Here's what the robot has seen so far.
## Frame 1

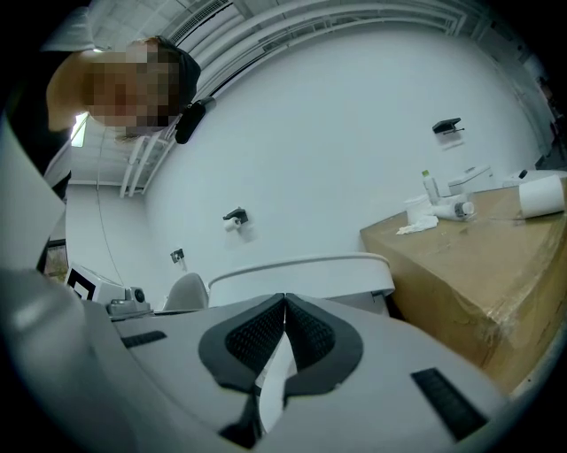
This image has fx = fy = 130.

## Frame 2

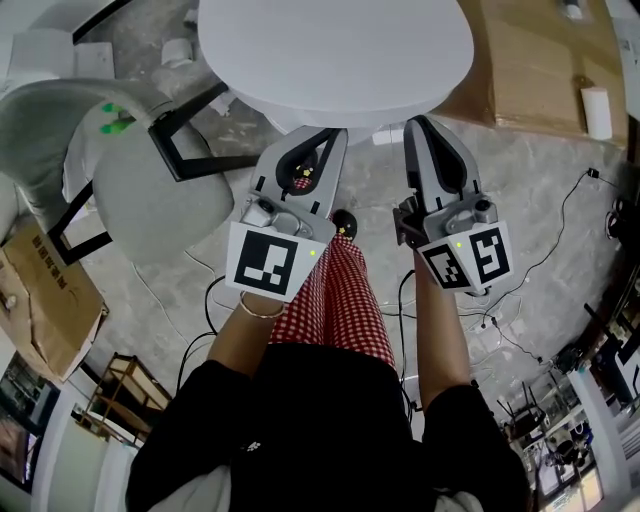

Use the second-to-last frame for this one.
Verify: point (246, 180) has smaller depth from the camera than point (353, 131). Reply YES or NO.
NO
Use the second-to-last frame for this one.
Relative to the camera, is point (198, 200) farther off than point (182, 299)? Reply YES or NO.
YES
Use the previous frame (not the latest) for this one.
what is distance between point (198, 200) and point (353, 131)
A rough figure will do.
147 cm
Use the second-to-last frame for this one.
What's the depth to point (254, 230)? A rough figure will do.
102 cm
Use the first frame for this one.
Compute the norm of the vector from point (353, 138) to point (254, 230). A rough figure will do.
95 cm
